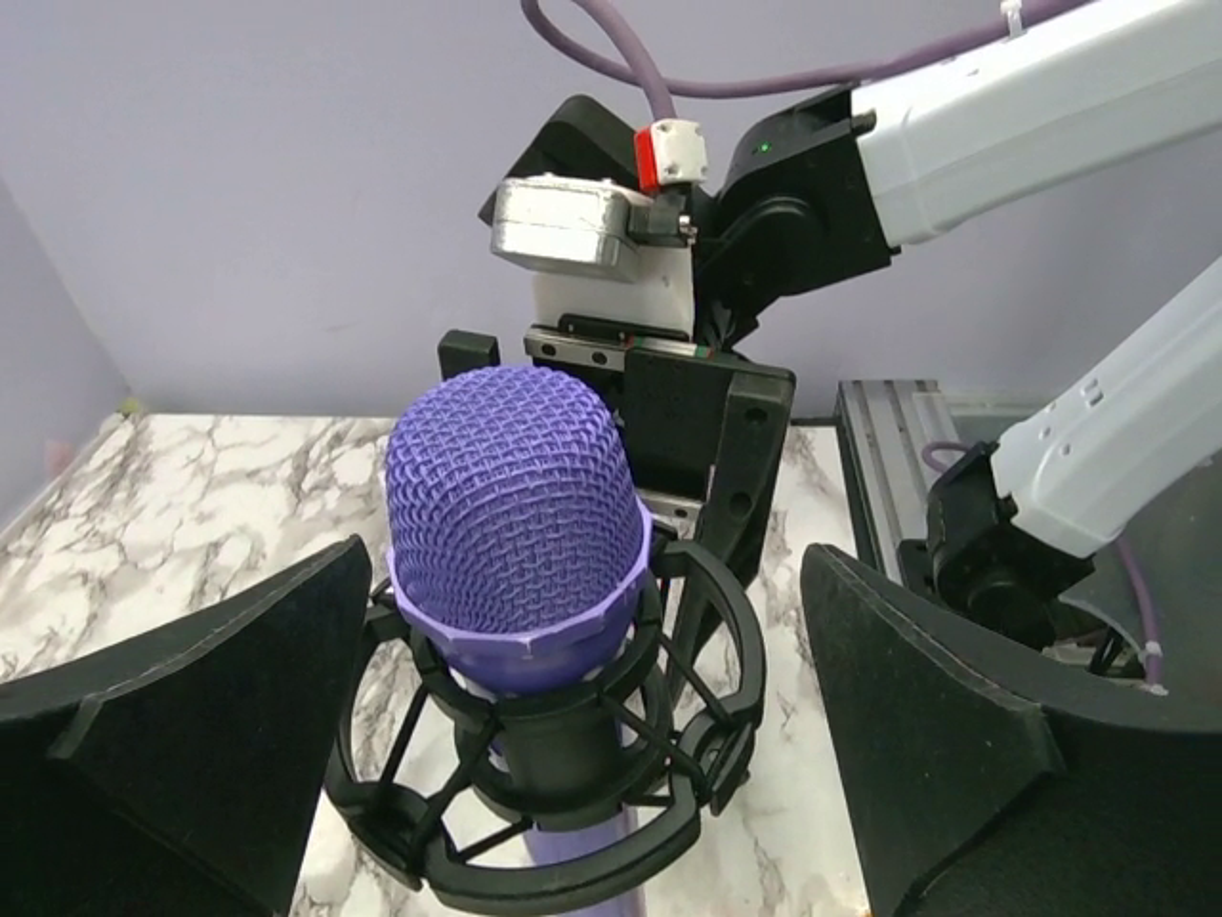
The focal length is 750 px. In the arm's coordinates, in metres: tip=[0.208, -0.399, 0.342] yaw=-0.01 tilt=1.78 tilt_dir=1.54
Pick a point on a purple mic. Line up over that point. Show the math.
Purple mic: pixel (520, 520)
Spot straight below the gripper: below the image
Offset right in the image ~ -0.007 m
Offset up in the image ~ -0.016 m, ignoring height (the point only appears above the landing spot because of the viewpoint)
Image right, in the arm's axes = (cos(yaw), sin(yaw)) = (cos(-0.01), sin(-0.01)) = (1.000, -0.010)
Image up, in the arm's axes = (-sin(yaw), cos(yaw)) = (0.010, 1.000)
Move = offset right * image right + offset up * image up = -0.007 * (1.000, -0.010) + (-0.016) * (0.010, 1.000) = (-0.007, -0.016) m
New position = tip + move = (0.208, -0.399) + (-0.007, -0.016) = (0.201, -0.415) m
Length of the move = sqrt((-0.007)**2 + (-0.016)**2) = 0.017 m
Lined up before moving (within 0.02 m)? 0.017 < 0.02, so yes
